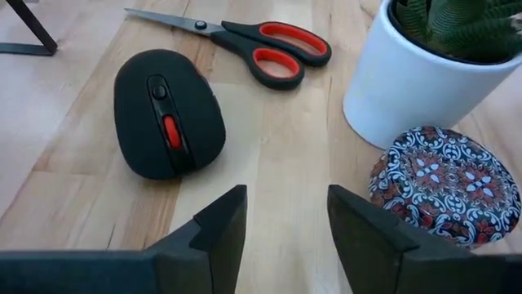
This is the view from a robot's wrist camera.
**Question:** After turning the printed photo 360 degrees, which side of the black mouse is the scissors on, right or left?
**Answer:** Right

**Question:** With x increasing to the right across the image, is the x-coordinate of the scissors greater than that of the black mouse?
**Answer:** Yes

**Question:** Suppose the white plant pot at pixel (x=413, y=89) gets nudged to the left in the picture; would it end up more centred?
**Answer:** Yes

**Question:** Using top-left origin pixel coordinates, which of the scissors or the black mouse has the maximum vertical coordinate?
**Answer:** The black mouse

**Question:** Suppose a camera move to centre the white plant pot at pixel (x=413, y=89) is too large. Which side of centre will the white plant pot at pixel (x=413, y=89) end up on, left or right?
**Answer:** Left

